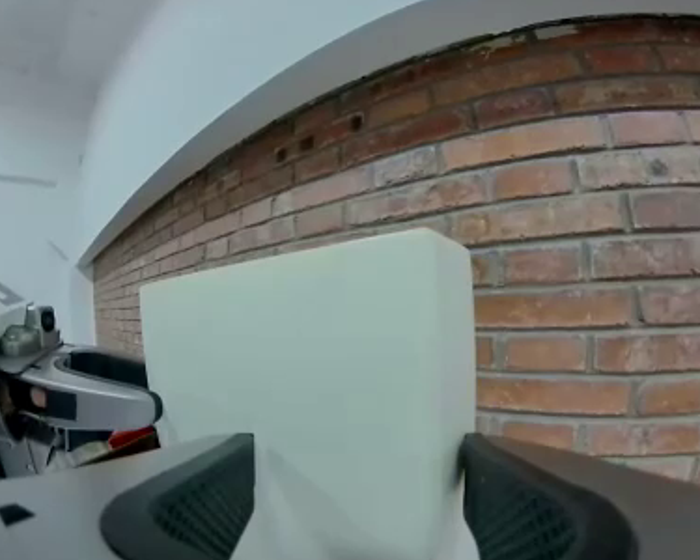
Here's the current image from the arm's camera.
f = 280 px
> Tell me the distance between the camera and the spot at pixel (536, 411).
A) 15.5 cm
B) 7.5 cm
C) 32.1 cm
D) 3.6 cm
C) 32.1 cm
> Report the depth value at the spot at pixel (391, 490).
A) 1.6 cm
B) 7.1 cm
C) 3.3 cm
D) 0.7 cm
B) 7.1 cm
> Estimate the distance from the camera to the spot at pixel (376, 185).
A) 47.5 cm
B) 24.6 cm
A) 47.5 cm
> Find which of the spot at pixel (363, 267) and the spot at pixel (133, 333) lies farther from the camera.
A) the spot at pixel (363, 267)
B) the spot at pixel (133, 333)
B) the spot at pixel (133, 333)
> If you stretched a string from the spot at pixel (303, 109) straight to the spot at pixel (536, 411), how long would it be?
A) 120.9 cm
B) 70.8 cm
B) 70.8 cm
